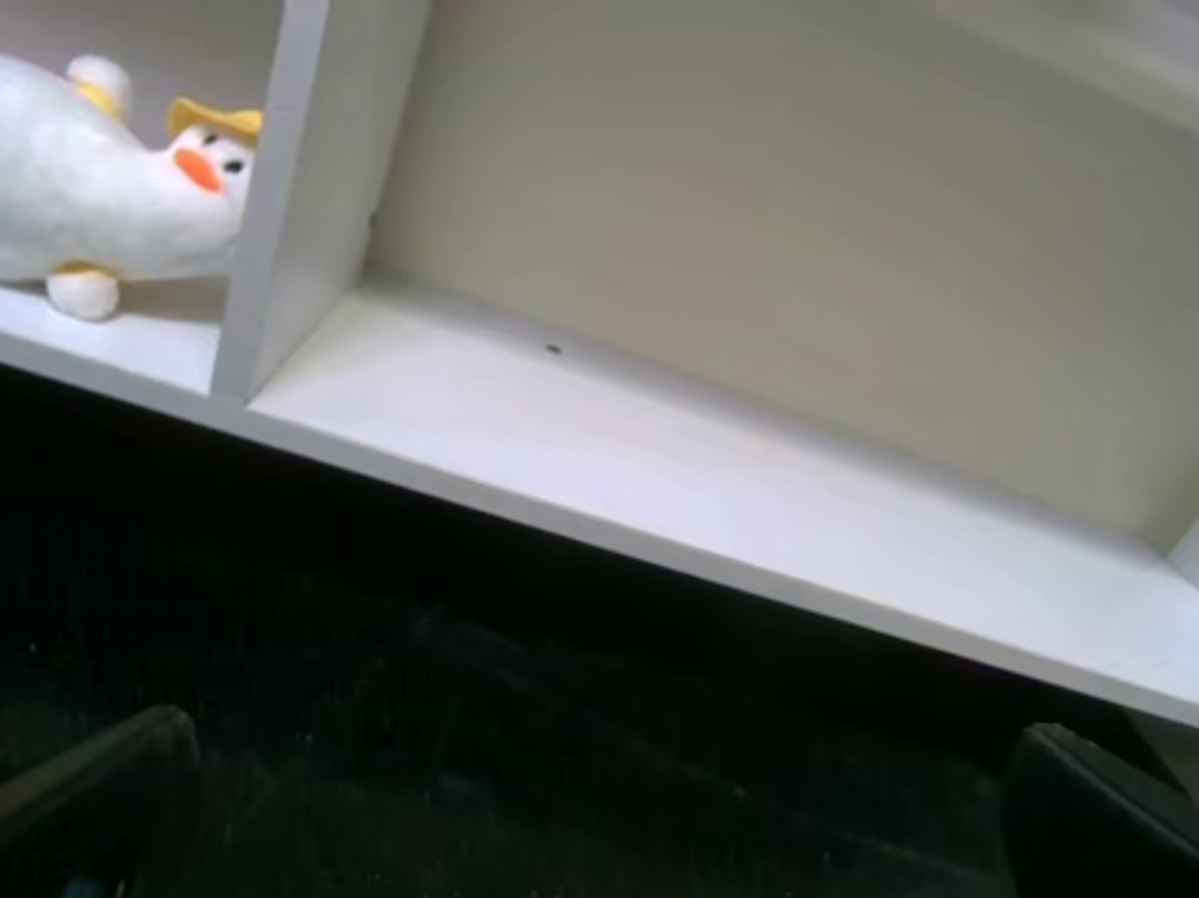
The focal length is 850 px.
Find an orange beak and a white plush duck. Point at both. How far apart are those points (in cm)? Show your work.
Orange beak: pixel (199, 168), depth: about 30.6 cm
White plush duck: pixel (37, 194), depth: about 29.2 cm
Offset in the image plane: about 5.2 cm
Depth offset = 30.6 - 29.2 = 1.4 cm
Distance = sqrt(offset in the image plane^2 + depth offset^2) = sqrt(5.2^2 + 1.4^2) = 5.4 cm
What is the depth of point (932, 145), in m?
0.447
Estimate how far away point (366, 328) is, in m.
0.400
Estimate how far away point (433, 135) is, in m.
0.447
